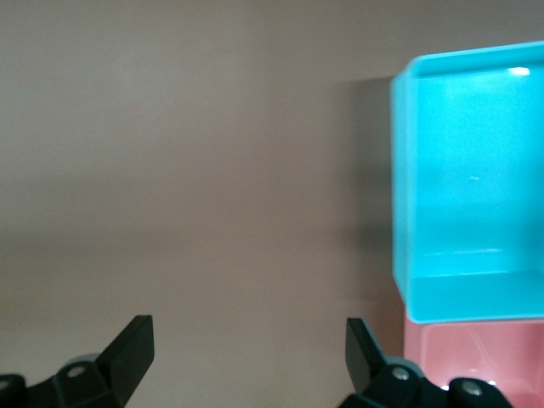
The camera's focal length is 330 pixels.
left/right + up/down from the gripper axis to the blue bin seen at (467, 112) Right 27.9 cm and up 15.3 cm.
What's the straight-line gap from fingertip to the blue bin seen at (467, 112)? Around 43.8 cm.
